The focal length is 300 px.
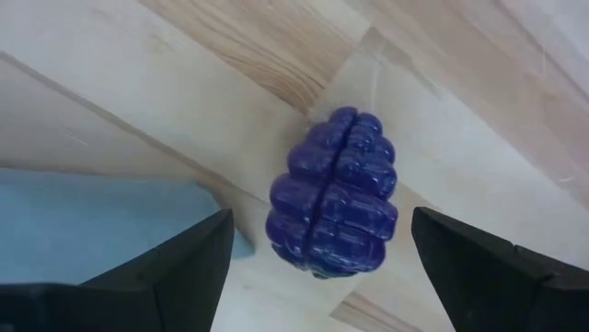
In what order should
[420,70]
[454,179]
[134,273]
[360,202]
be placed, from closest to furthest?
[134,273]
[360,202]
[420,70]
[454,179]

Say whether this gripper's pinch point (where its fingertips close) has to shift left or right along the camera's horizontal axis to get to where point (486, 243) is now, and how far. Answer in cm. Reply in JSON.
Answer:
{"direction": "right", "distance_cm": 3.7}

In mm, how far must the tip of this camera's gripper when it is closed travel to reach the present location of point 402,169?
53

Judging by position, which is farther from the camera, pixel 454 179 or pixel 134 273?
pixel 454 179

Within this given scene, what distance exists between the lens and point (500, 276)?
6.6 centimetres

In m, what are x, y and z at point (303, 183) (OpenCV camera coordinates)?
(0.002, 0.005, 0.104)

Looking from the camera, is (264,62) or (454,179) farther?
(454,179)

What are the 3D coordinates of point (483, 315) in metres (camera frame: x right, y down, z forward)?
(0.045, 0.036, 0.072)

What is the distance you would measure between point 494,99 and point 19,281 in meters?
0.208

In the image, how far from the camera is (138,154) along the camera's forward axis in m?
0.128

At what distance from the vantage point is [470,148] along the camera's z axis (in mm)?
138

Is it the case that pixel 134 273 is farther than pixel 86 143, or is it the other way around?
pixel 86 143

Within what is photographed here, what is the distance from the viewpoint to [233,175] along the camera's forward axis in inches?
5.33

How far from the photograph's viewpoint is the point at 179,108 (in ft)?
0.400

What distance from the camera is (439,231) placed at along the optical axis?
0.088 m

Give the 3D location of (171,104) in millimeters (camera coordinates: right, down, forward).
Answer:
(-51, -26, 121)

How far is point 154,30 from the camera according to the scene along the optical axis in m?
0.110

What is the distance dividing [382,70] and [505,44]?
0.169 ft

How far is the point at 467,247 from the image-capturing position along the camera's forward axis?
3.01 inches

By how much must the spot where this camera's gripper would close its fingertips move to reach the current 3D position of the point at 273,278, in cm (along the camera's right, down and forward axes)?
(-2.3, 4.1, 5.1)

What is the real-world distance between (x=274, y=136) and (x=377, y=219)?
56mm

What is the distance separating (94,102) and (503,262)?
145 millimetres

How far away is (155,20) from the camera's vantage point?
0.109 meters

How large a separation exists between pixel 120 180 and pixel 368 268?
101 millimetres

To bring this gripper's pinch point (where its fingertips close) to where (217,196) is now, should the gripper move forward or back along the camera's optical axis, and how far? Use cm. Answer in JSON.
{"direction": "forward", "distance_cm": 2.9}

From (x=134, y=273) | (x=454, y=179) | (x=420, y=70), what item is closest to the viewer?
(x=134, y=273)

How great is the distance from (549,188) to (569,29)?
7.5 centimetres
